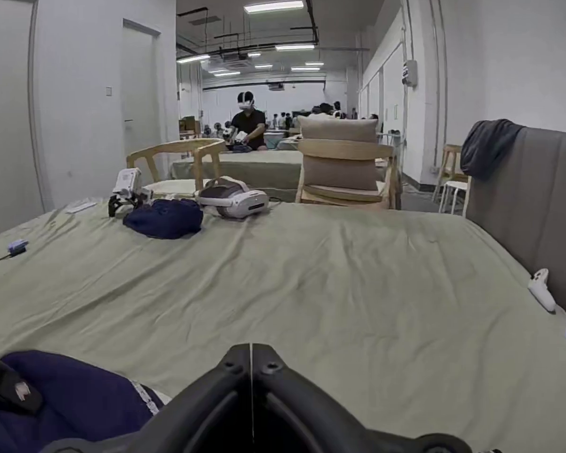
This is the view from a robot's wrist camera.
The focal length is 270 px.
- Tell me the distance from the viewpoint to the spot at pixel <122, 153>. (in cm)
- 256.8 centimeters
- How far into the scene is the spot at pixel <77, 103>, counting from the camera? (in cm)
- 182.5 centimeters
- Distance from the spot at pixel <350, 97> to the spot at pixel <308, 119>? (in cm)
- 685.2 centimeters
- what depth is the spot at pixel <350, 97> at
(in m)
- 7.105 meters
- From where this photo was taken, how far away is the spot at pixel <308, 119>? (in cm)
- 132.1 centimeters
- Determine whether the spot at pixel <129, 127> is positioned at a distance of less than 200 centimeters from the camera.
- no
